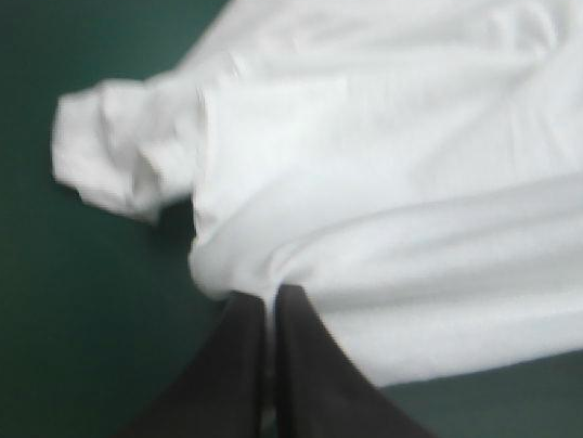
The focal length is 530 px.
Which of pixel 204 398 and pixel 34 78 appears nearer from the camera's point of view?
pixel 204 398

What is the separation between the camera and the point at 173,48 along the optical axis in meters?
0.377

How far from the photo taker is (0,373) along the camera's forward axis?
11.18 inches

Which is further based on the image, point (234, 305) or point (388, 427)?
point (234, 305)

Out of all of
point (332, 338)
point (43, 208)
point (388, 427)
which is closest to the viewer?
point (388, 427)

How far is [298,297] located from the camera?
11.0cm

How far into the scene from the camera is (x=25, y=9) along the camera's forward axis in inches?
15.24

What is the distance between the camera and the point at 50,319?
0.296 m

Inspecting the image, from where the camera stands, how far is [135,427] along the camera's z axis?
0.225 ft

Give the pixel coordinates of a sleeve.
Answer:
(112, 149)

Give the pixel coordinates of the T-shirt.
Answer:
[414,166]

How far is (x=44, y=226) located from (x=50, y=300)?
0.047 metres

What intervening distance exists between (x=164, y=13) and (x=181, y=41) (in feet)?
0.096

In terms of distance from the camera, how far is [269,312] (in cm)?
10.5

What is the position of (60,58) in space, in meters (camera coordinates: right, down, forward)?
(-0.164, -0.115, 0.370)

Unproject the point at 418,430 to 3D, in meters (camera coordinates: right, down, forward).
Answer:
(0.016, 0.026, 0.069)

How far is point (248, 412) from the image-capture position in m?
0.074

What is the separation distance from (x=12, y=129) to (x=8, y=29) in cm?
8.8
